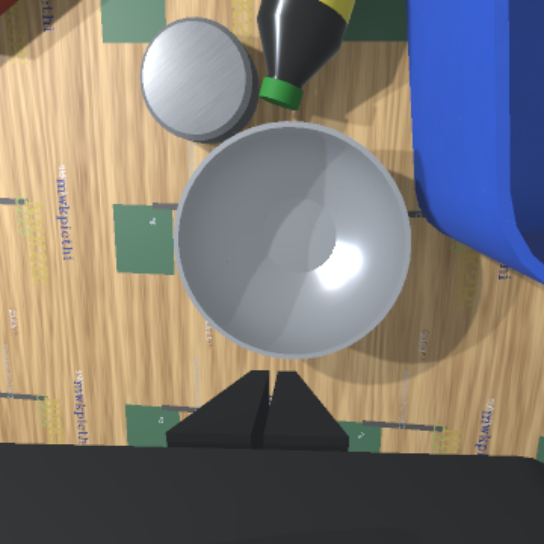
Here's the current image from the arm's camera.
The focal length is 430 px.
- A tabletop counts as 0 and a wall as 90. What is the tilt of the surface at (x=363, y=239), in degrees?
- 36 degrees
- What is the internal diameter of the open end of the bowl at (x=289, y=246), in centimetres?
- 15.9cm
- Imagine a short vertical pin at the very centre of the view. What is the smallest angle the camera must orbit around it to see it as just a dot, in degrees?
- 15 degrees
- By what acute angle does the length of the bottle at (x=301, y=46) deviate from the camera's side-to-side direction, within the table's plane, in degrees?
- 73 degrees
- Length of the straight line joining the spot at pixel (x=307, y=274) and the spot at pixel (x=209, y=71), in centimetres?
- 17.2cm
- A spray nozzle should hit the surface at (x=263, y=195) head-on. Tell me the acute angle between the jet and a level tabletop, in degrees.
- 60 degrees
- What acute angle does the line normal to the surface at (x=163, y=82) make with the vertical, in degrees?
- 0 degrees
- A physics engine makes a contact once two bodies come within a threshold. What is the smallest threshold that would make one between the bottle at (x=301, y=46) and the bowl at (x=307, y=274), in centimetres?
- 1.7cm
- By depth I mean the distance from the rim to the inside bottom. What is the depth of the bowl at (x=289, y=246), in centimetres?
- 6.4cm
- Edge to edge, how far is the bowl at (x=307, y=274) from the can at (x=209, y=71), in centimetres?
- 1.9cm
